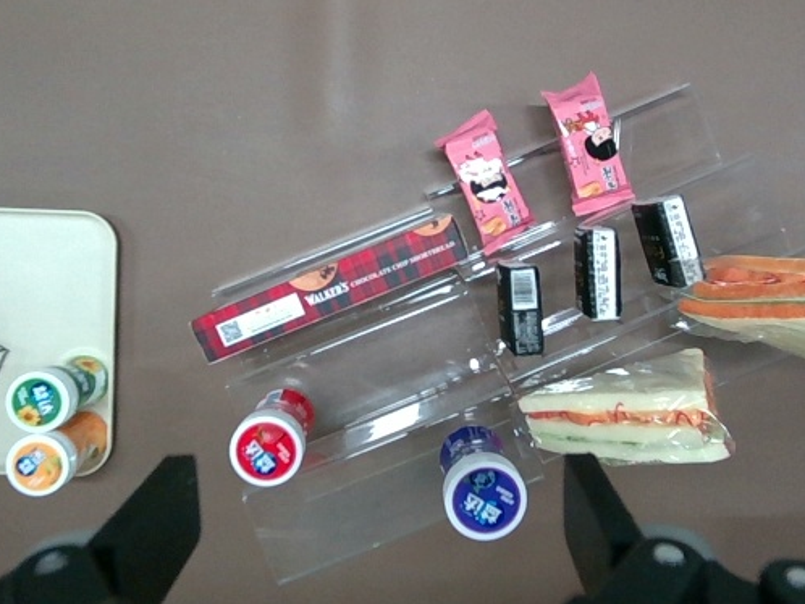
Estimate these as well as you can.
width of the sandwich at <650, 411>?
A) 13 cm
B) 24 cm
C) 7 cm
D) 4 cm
C
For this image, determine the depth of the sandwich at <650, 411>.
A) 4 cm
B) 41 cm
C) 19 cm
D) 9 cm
B
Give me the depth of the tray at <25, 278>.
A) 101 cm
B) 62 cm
B
